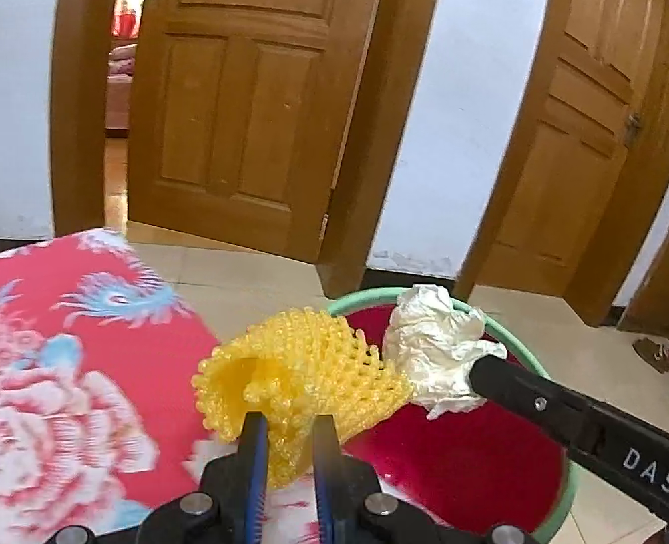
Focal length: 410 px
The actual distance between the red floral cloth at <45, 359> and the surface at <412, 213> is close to 119 cm.
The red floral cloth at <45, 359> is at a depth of 20 cm.
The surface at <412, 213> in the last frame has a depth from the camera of 129 cm.
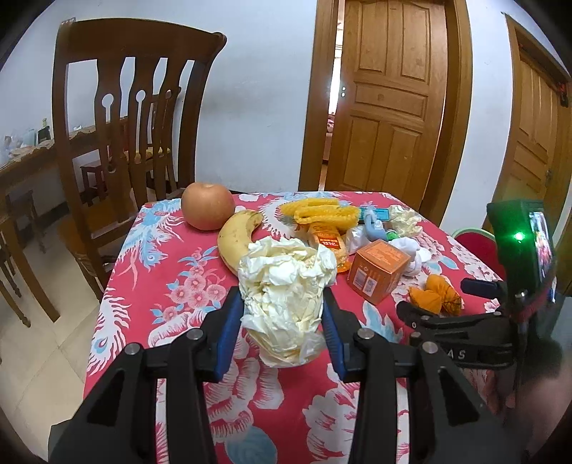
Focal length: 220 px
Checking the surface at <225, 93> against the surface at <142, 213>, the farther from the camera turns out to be the surface at <225, 93>.
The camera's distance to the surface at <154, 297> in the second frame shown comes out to 19 cm.
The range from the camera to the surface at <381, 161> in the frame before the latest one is 116 cm.
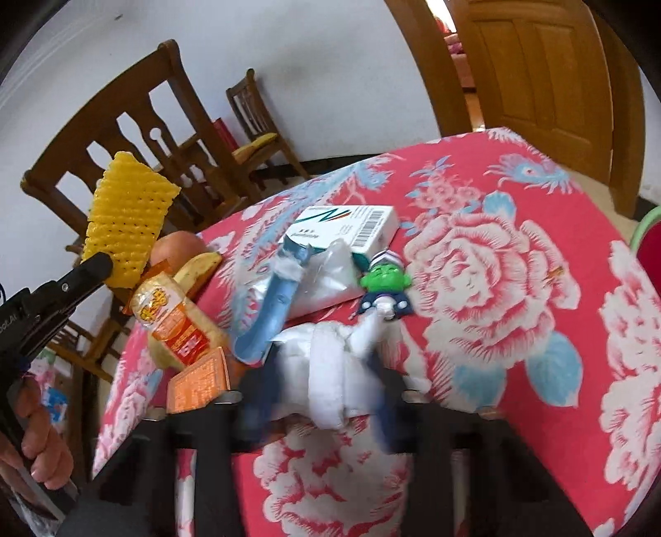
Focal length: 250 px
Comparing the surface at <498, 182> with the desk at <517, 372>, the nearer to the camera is the desk at <517, 372>.
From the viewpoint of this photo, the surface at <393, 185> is 23 cm away.
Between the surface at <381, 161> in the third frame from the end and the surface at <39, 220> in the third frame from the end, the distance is 105 cm.
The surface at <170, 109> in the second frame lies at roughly 39 cm from the camera.
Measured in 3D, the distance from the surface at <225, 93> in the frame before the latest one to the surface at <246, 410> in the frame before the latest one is 158 cm.
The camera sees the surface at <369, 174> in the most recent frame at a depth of 27 cm.
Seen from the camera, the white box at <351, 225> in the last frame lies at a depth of 18 cm.
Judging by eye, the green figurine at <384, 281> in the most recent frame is 14 cm from the camera.
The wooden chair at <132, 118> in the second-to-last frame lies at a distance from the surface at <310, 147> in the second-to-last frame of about 110 cm.
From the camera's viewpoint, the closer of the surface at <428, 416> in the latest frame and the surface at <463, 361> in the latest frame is the surface at <428, 416> in the latest frame.
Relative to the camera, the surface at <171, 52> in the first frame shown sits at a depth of 121 cm.
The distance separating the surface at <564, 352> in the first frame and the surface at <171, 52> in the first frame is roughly 188 cm.
